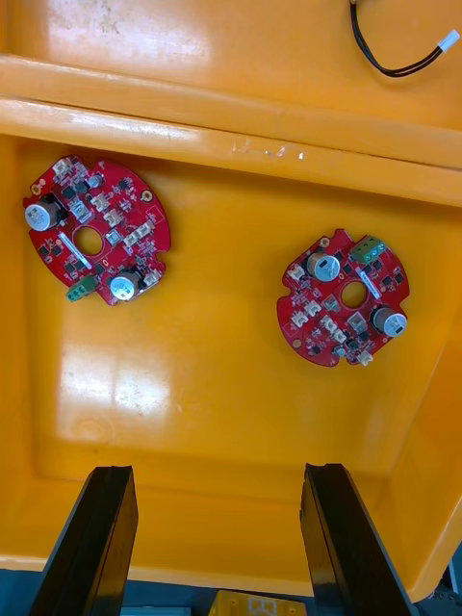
So how much further back is the spot at column 67, row 477 than the spot at column 283, row 94, then? (Unit: millimeters) Tell me briefly.
=> Depth-wise, the spot at column 67, row 477 exceeds the spot at column 283, row 94 by 108 mm.
How far apart, point to point, are the spot at column 225, row 259 and the spot at column 115, row 180? (Unit: millimeters) Tell me briefly.
=> The spot at column 225, row 259 and the spot at column 115, row 180 are 83 mm apart.
Report the depth value at the spot at column 281, row 398. (Unit: millimeters) Tell me briefly.
=> The spot at column 281, row 398 has a depth from the camera of 291 mm.
